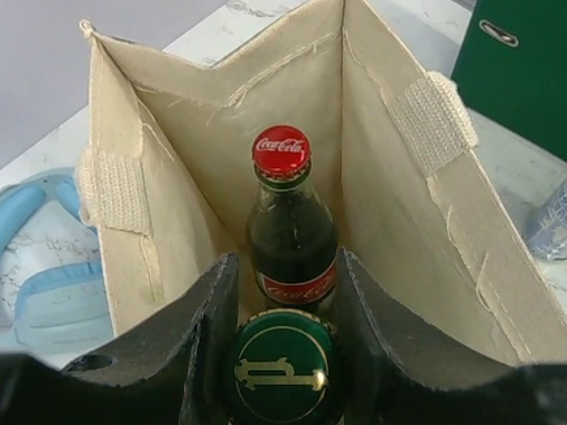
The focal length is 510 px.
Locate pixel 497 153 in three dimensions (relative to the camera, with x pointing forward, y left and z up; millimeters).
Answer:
(550, -233, 65)

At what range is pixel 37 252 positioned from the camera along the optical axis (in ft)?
1.755

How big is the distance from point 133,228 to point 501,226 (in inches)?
6.19

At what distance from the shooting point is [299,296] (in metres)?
0.344

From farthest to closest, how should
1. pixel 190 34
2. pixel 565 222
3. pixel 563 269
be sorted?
pixel 190 34, pixel 563 269, pixel 565 222

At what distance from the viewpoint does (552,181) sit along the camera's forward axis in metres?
0.531

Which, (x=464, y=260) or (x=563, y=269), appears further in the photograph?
(x=563, y=269)

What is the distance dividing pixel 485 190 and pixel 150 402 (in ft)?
0.645

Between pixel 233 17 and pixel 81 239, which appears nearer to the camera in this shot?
pixel 81 239

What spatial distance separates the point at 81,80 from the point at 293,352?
56.7 cm

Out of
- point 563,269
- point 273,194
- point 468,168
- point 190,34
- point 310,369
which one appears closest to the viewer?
point 310,369

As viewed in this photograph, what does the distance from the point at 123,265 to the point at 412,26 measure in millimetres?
543

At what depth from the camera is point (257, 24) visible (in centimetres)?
65.4

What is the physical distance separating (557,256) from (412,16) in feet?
1.143

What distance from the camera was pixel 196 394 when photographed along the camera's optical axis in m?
0.071

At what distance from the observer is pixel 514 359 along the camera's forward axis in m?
0.211

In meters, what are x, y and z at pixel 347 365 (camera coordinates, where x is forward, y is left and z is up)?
(0.094, -0.012, -0.028)

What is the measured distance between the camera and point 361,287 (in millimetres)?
112

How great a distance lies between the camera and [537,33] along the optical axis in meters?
0.443

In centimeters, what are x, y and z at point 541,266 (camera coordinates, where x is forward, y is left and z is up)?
(49.4, -25.3, -5.3)

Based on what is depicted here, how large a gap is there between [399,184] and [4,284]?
1.421 ft

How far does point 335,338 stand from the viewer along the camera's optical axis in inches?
4.22

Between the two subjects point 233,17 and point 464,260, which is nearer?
point 464,260
